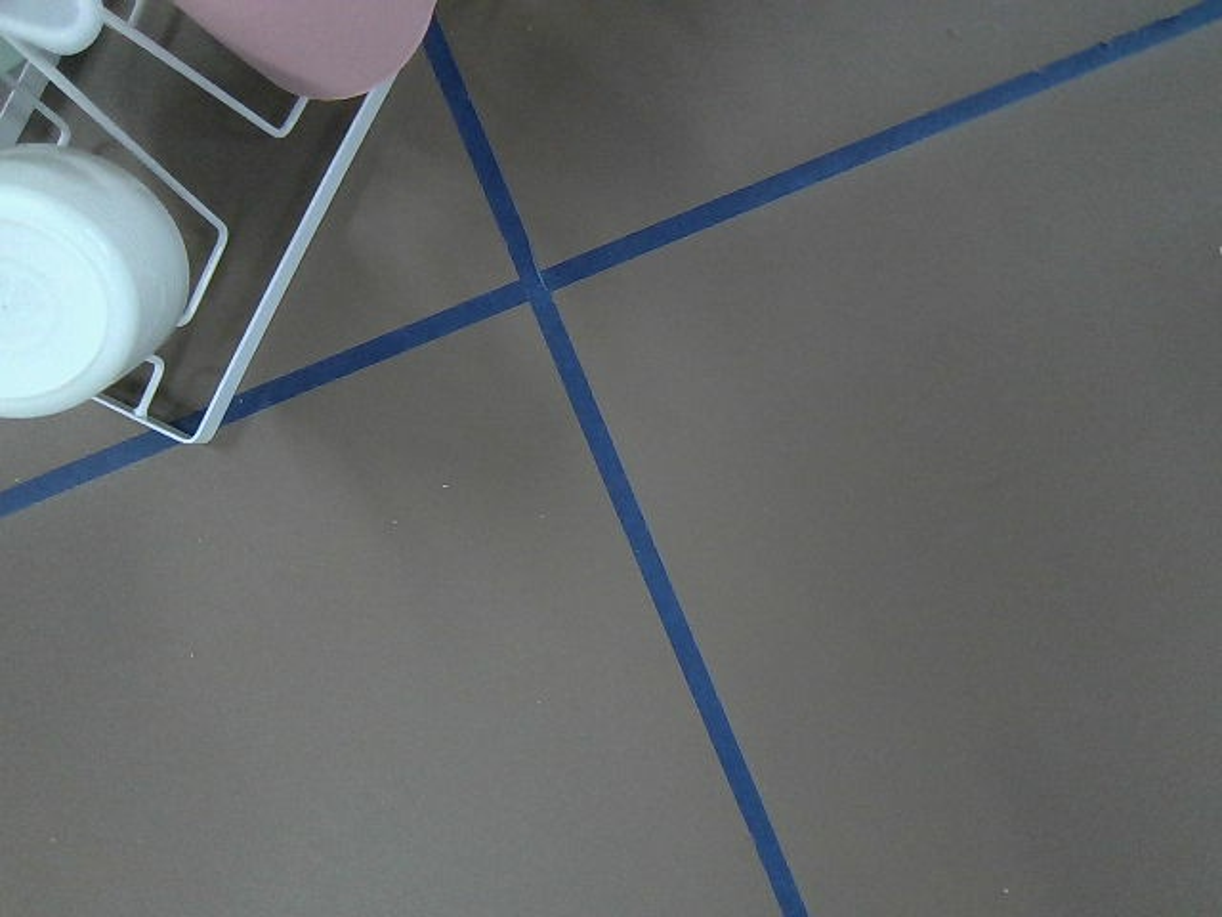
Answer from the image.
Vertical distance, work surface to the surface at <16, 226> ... 163 mm.
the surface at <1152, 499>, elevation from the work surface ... 0 mm.
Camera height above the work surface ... 382 mm.
